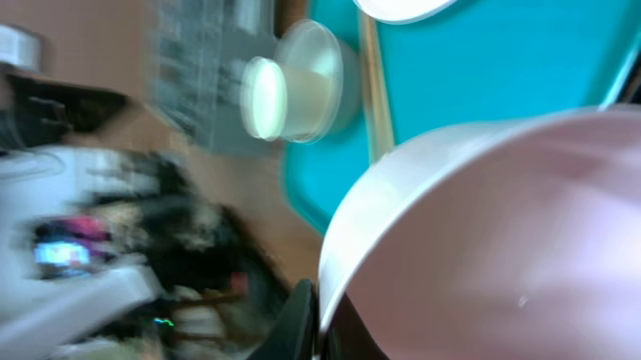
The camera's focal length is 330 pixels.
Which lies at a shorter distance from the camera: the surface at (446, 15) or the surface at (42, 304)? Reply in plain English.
The closer one is the surface at (446, 15).

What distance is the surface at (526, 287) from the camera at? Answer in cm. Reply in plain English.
It's about 11.5 cm away.

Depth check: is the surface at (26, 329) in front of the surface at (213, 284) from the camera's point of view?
yes

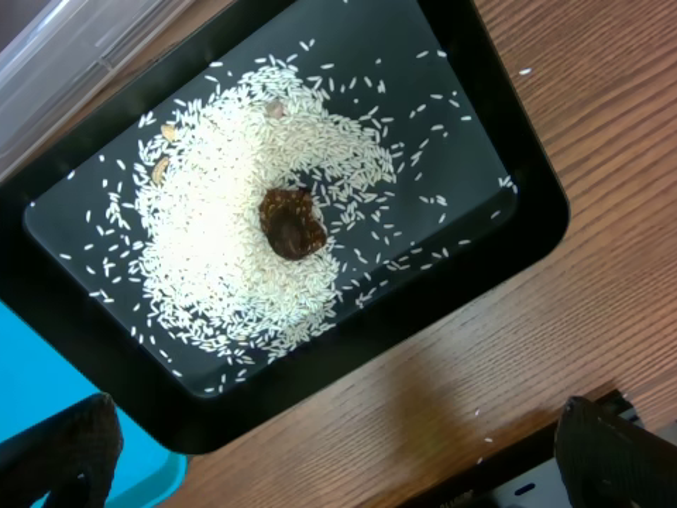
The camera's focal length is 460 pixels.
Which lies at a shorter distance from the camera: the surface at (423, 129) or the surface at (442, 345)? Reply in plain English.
The closer one is the surface at (423, 129).

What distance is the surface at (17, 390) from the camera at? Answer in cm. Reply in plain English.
It's about 30.1 cm away.

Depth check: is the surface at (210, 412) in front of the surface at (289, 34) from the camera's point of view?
no

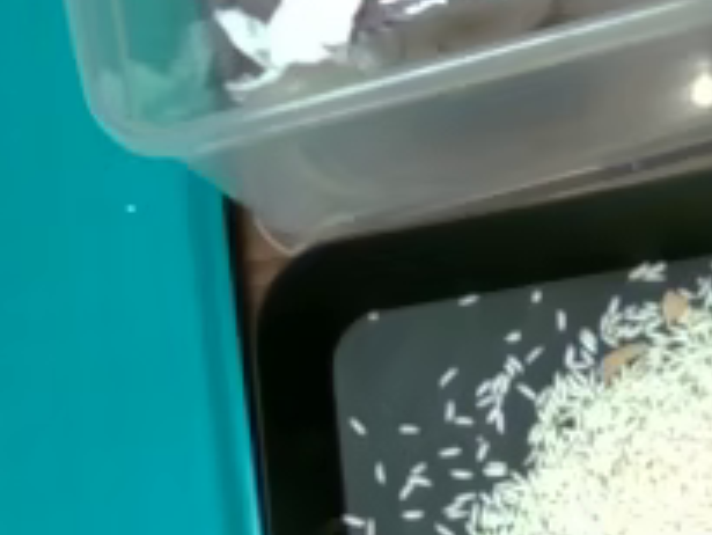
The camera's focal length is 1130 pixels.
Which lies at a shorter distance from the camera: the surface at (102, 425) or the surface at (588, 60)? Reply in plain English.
The closer one is the surface at (588, 60).

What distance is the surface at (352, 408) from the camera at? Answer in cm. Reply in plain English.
It's about 34.1 cm away.

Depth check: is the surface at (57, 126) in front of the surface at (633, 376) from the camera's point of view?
no

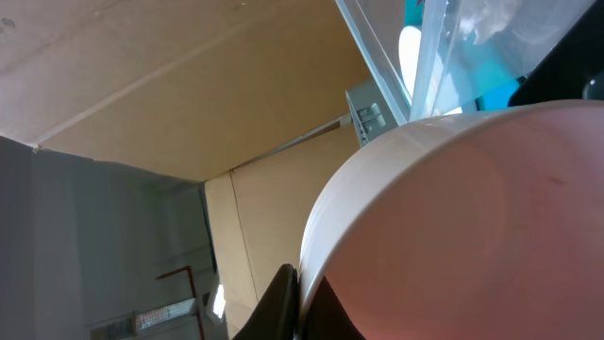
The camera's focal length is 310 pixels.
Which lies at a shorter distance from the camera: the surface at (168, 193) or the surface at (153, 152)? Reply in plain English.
The closer one is the surface at (153, 152).

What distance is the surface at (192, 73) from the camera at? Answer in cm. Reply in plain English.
It's about 63.7 cm away.

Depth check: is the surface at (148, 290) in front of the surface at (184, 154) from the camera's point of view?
no

